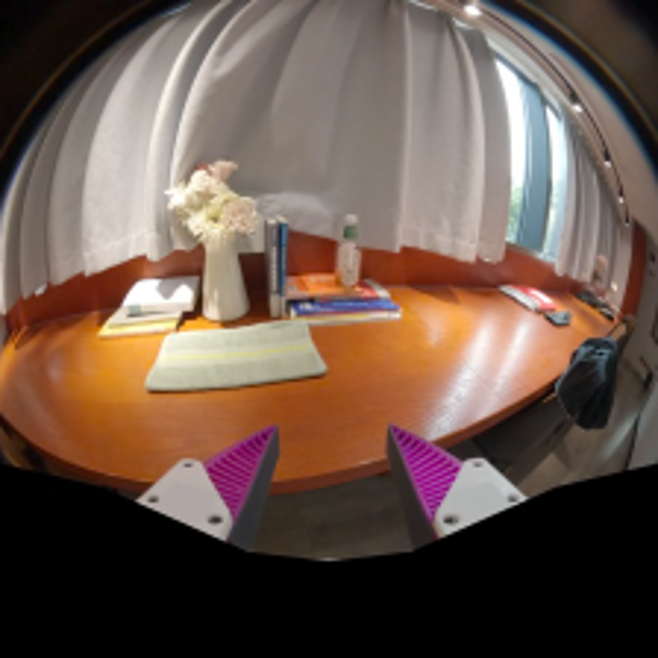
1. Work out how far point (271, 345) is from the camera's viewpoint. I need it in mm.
approx. 535 mm
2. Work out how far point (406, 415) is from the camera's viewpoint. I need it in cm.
approx. 40 cm
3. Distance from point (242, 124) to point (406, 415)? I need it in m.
approx. 0.80 m
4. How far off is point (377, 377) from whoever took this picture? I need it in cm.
approx. 48 cm
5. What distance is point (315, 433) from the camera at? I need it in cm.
approx. 36 cm
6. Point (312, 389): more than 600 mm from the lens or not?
no
